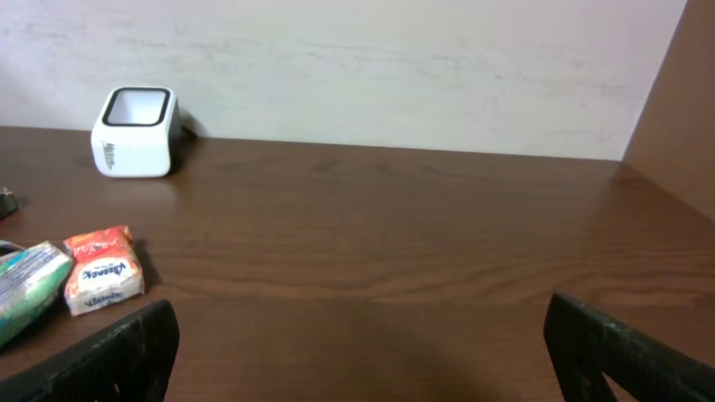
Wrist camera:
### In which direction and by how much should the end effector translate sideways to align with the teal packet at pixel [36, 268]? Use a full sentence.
The lateral shift required before the jaws line up with the teal packet at pixel [36, 268] is 230 mm left.

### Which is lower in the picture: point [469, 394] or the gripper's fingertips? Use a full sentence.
In the picture, point [469, 394] appears lower than the gripper's fingertips.

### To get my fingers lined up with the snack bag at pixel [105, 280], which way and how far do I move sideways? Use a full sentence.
Lining my fingers up with the snack bag at pixel [105, 280] takes a sideways move of 194 mm left.

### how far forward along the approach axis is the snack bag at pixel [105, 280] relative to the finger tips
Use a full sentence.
Along the gripper's pointing direction, the snack bag at pixel [105, 280] lies ahead of the fingertips by 155 mm.

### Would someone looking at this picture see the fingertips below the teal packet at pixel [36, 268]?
Yes.

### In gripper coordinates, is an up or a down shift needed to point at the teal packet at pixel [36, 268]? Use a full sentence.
In the end effector's frame, the vertical direction toward the teal packet at pixel [36, 268] is down.

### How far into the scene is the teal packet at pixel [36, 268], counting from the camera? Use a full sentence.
The camera sees the teal packet at pixel [36, 268] at a depth of 259 mm.

